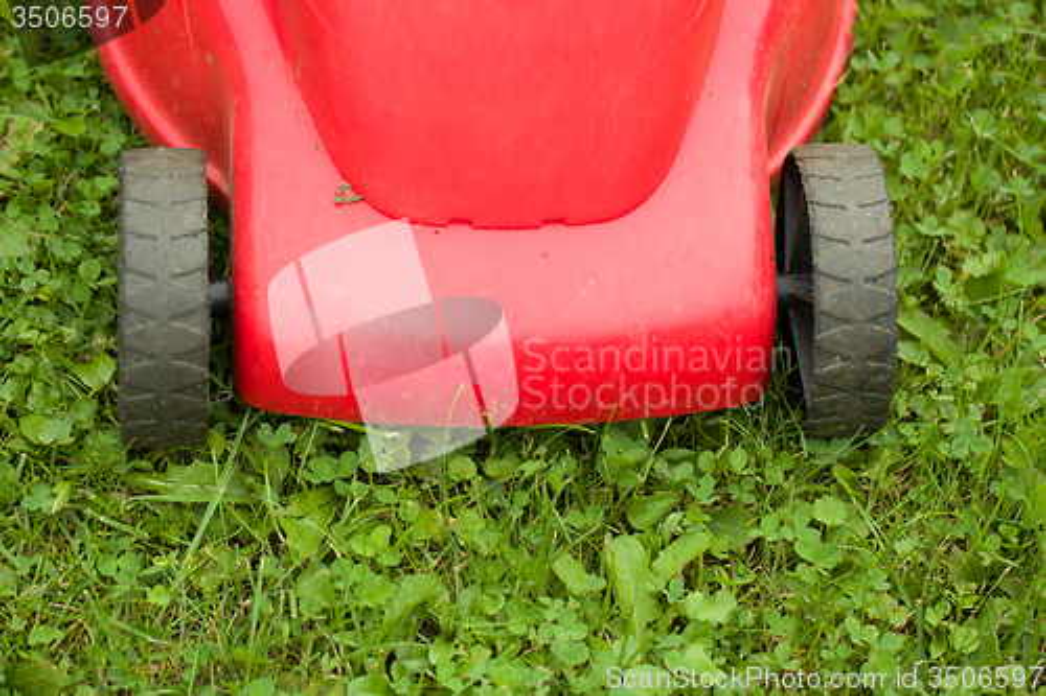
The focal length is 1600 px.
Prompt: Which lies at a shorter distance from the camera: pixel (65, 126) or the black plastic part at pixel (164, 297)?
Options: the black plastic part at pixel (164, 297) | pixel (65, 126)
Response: the black plastic part at pixel (164, 297)

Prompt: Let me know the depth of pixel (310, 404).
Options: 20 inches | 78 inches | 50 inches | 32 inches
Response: 32 inches

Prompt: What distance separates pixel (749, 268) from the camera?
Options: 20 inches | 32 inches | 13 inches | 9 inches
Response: 32 inches

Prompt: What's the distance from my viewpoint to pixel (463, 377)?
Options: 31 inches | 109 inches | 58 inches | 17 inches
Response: 31 inches

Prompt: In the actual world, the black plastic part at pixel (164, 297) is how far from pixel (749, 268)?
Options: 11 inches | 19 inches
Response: 11 inches

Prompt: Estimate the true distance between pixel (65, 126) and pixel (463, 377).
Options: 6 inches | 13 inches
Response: 13 inches

